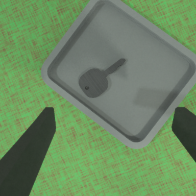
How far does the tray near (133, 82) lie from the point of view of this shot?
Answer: 6.1 in
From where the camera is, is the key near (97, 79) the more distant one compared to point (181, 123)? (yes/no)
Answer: yes
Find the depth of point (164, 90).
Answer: 6.1 in
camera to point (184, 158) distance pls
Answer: 6.1 in
